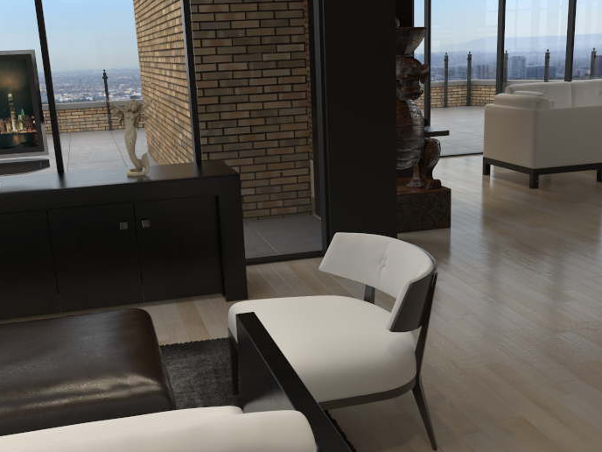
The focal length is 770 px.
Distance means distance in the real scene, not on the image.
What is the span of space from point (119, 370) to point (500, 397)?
158 cm

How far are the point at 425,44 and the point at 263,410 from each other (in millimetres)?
8371

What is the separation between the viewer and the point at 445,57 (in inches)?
379

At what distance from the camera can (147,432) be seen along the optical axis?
4.11 feet

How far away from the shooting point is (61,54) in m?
4.71

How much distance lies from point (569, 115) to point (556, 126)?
0.17 meters

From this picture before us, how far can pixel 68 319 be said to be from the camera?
283 cm

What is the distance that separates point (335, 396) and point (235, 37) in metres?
3.10

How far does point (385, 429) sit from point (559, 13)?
8.36m

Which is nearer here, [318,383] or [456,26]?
[318,383]

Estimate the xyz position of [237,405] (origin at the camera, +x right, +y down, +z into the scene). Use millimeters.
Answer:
(-258, 729, 3102)

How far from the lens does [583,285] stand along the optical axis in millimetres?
4504

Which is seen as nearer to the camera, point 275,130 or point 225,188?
point 225,188

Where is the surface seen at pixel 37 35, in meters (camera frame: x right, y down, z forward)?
(-1.56, -1.12, 4.65)

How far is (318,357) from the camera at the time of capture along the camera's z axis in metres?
2.47

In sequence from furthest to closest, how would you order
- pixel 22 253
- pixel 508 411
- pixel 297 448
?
pixel 22 253 > pixel 508 411 > pixel 297 448

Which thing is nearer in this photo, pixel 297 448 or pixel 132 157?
pixel 297 448

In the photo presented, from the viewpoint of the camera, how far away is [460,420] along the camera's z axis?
293 cm

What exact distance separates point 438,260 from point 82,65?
8.44ft

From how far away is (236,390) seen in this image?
3193mm

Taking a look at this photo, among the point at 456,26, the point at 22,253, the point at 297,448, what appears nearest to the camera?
the point at 297,448

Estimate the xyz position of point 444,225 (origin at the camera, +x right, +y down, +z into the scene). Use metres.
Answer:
(1.12, 0.00, 6.05)

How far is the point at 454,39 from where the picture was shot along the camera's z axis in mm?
9618
